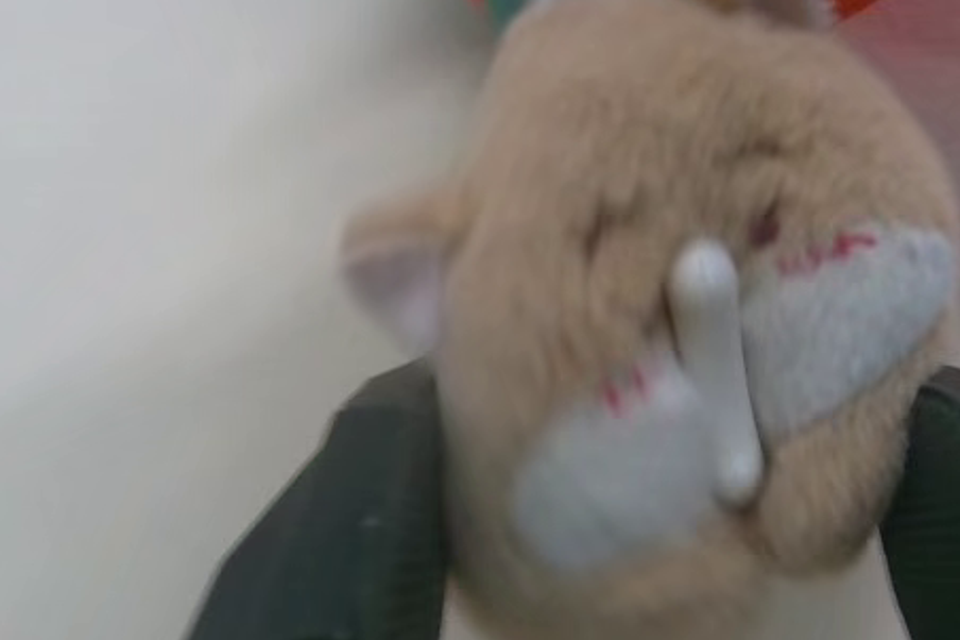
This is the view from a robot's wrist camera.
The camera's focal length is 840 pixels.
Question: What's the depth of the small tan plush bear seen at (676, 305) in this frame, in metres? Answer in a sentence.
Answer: The small tan plush bear seen at (676, 305) appears at a camera distance of 0.078 m.

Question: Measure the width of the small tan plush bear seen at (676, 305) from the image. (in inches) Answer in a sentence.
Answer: To grasp the small tan plush bear seen at (676, 305), the gripper must open about 2.2 in.

